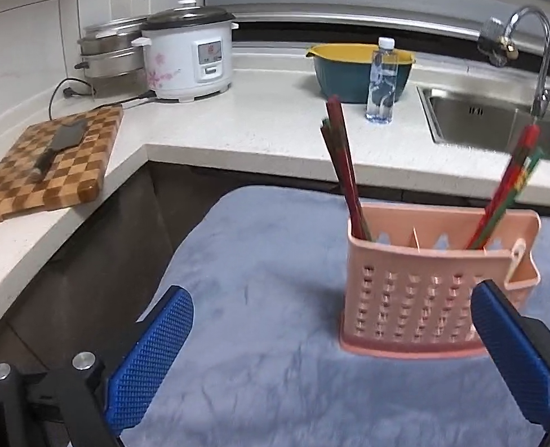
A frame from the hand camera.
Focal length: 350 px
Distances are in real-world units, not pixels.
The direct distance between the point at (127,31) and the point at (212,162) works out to 51.7 centimeters.
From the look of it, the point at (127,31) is 77.8 centimeters from the camera.
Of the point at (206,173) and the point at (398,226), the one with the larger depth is the point at (206,173).
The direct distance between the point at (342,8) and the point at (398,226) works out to 90.6 centimeters.
